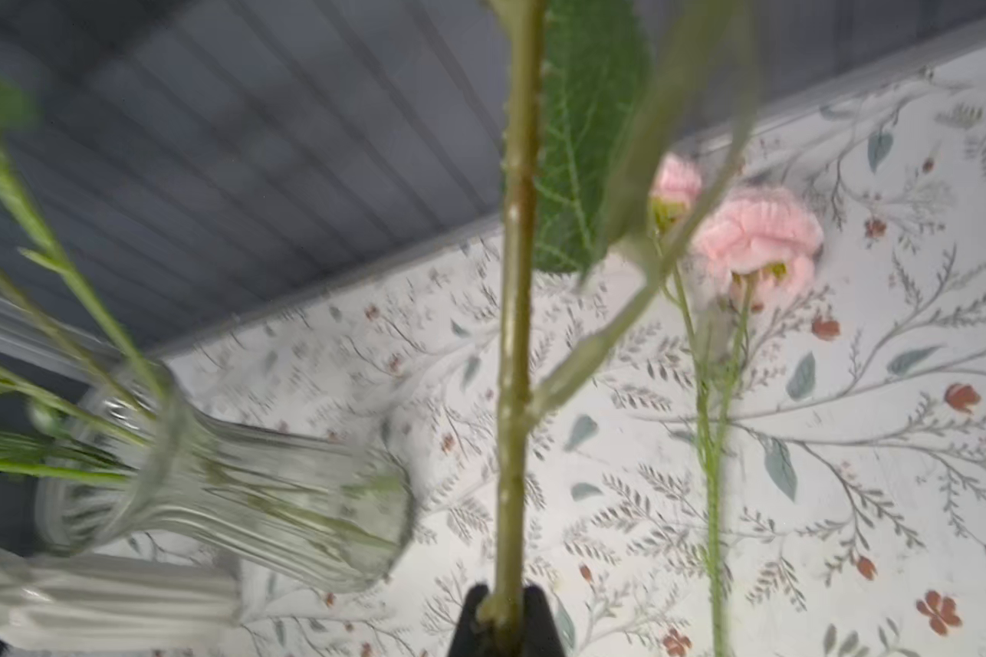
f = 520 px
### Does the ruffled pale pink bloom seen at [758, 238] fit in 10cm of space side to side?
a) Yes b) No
a)

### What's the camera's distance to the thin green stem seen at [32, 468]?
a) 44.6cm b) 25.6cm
b)

